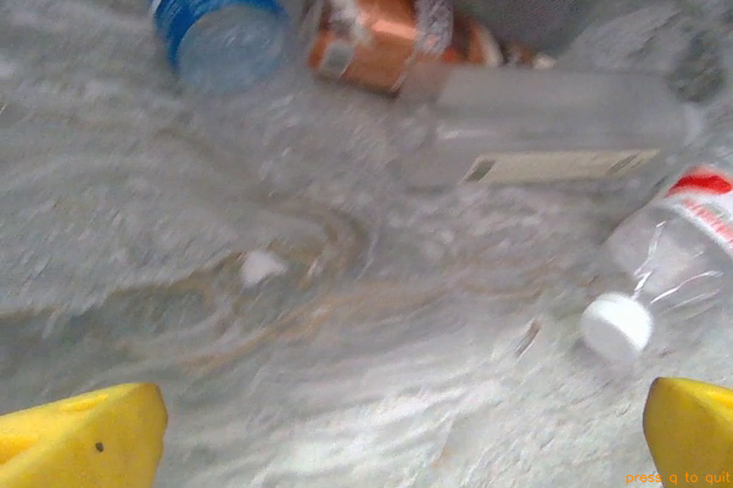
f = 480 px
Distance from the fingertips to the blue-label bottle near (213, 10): 20.6 cm.
